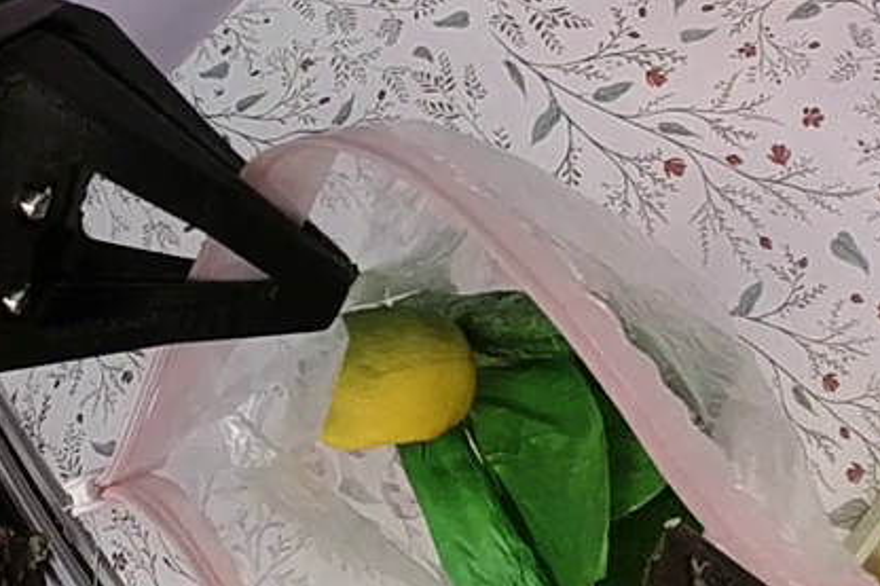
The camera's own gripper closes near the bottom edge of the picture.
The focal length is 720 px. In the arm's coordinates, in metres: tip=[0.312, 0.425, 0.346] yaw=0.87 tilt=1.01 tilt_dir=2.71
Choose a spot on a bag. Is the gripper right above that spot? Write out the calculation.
Bag: at (301, 538)
Where the gripper would land: (532, 569)
Gap right in the image ≈ -0.171 m
Gap up in the image ≈ 0.029 m
Image right, in the arm's axes = (cos(yaw), sin(yaw)) = (cos(0.87), sin(0.87)) = (0.645, 0.764)
Image up, in the arm's axes = (-sin(yaw), cos(yaw)) = (-0.764, 0.645)
Move = gap right * image right + gap up * image up = -0.171 * (0.645, 0.764) + 0.029 * (-0.764, 0.645) = (-0.132, -0.112) m
Goal = tip + move = (0.312, 0.425) + (-0.132, -0.112) = (0.180, 0.313) m
Length of the move = sqrt((-0.132)^2 + (-0.112)^2) = 0.173 m
Lined up (within 0.02 m)? 0.173 >= 0.02, so no
